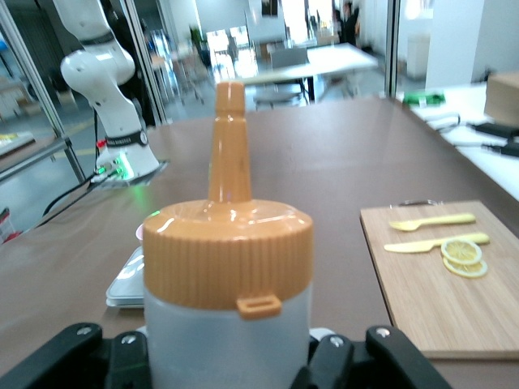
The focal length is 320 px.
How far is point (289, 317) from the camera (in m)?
0.088
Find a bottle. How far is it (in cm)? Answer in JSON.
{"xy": [229, 255], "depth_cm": 7.8}
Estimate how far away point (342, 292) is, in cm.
50.0
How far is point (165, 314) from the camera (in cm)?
8.3
